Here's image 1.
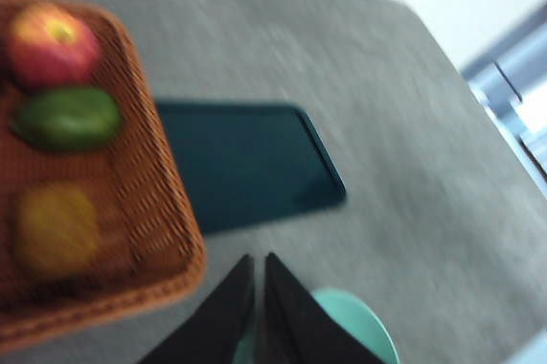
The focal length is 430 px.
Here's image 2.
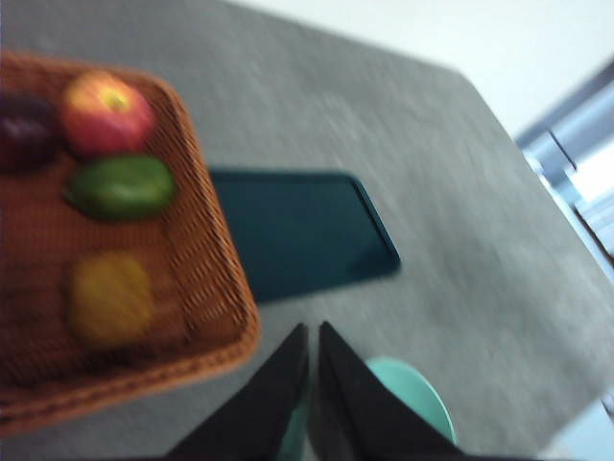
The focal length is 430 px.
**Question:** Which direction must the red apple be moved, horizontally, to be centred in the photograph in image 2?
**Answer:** Right.

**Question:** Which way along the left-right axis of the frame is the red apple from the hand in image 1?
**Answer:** Left.

